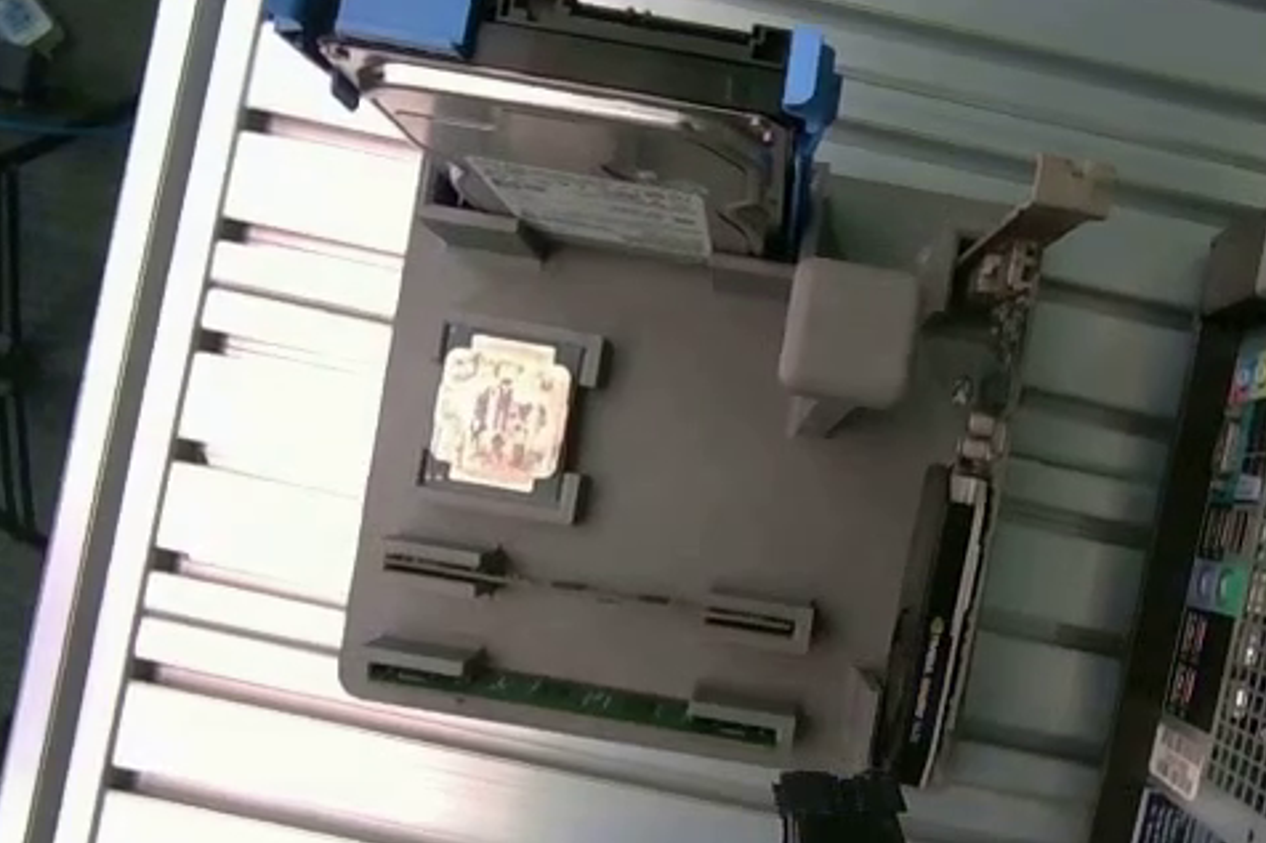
Input: Can you tell how far the processor chip is from the camera? Answer in a sentence.
Output: It's roughly 0.347 m from the lens.
Input: What's the actual width across the processor chip? Tell me briefly.
Output: Probably around 0.042 m.
